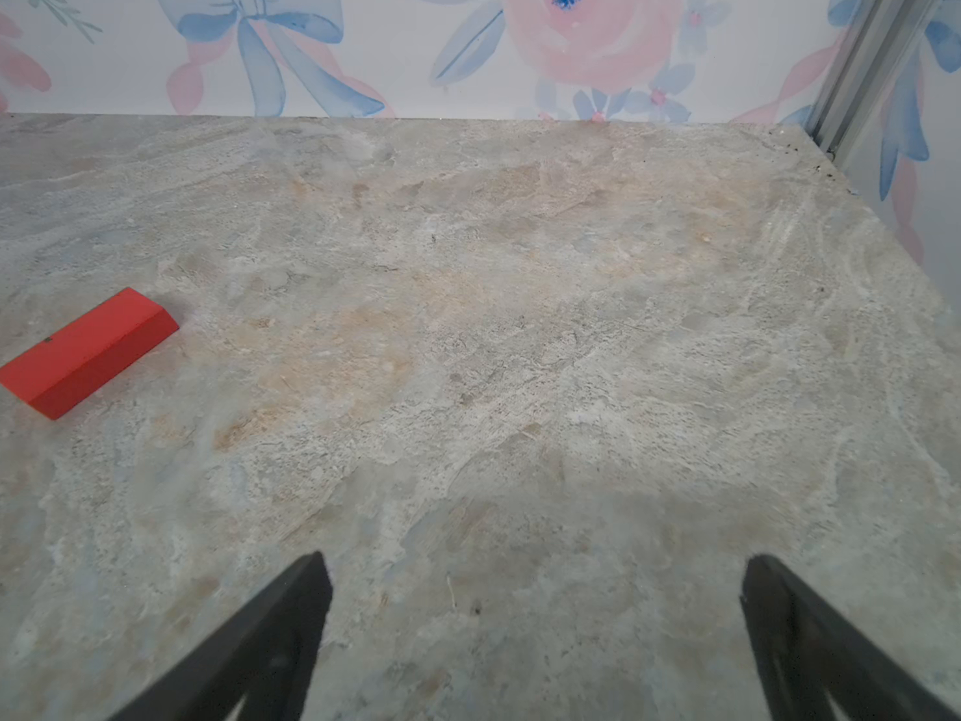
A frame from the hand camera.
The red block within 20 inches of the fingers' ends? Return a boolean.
true

